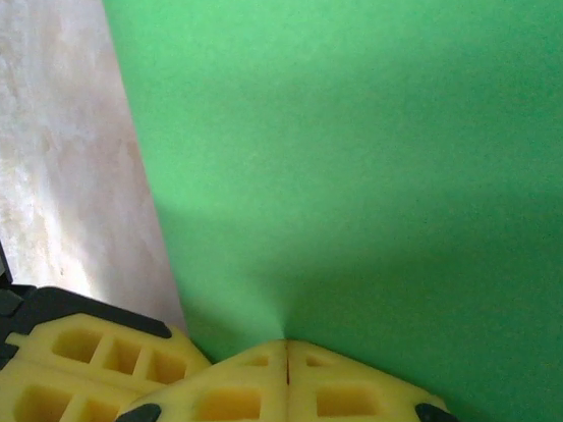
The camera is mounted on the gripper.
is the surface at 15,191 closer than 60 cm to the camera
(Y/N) Y
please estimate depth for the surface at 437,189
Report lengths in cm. 6.0 cm
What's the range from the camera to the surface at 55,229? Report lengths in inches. 8.4 in
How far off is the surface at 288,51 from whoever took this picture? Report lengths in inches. 2.8 in
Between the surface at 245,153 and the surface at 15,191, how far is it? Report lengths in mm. 243 mm
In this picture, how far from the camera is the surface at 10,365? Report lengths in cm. 8.9 cm
